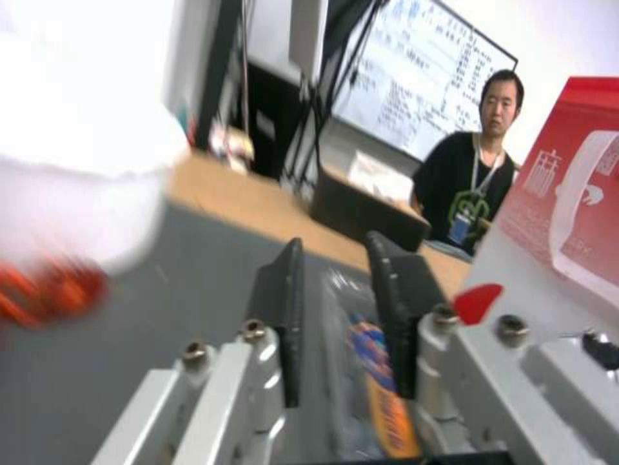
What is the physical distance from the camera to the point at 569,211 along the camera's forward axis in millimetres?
319

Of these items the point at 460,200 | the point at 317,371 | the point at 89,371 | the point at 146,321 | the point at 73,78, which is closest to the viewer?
the point at 89,371

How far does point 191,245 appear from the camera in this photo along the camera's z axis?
0.38m

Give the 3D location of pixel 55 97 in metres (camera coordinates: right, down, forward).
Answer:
(-0.285, -0.117, 0.349)

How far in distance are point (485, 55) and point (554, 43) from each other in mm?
586

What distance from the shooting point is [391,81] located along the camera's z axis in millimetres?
2499

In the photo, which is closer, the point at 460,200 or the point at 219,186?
the point at 219,186

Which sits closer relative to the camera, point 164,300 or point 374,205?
point 164,300

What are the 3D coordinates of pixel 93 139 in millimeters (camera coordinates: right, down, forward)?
(-255, -86, 368)

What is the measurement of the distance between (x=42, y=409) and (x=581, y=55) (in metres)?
3.68

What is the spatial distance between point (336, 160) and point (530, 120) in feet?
5.72

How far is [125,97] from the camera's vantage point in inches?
14.65

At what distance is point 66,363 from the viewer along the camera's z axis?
0.21 m

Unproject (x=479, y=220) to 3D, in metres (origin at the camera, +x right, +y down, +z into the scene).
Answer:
(1.005, -0.070, 1.852)

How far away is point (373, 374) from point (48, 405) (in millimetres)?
265

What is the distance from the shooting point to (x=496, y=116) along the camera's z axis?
1.68 m

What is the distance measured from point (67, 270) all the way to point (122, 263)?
5.4 cm

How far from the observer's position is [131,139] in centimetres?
37.1

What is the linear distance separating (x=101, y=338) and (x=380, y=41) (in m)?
2.54

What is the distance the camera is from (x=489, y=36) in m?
2.49

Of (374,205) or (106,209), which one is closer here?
(106,209)

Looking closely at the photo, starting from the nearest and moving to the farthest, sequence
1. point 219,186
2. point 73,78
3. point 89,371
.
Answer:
point 89,371
point 73,78
point 219,186

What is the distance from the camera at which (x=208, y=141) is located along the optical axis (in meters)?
0.78
